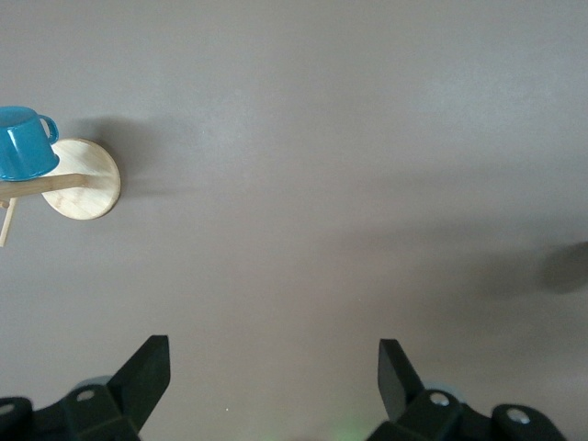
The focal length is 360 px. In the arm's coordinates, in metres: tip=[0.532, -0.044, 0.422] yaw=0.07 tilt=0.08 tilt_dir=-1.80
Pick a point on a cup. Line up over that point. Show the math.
Cup: pixel (28, 156)
Where the gripper would land: (296, 220)
Error right in the image ≈ -0.324 m
Error up in the image ≈ 0.108 m
Image right, in the arm's axes = (cos(yaw), sin(yaw)) = (cos(0.07), sin(0.07)) = (0.998, 0.070)
Image up, in the arm's axes = (-sin(yaw), cos(yaw)) = (-0.070, 0.998)
Move = error right · image right + error up · image up = -0.324 · (0.998, 0.070) + 0.108 · (-0.070, 0.998) = (-0.331, 0.085) m
Goal = tip + move = (0.532, -0.044) + (-0.331, 0.085) = (0.201, 0.041) m
Length of the move = √((-0.331)² + 0.085²) = 0.342 m
Already lined up (within 0.02 m)? 0.342 ≥ 0.02, so no
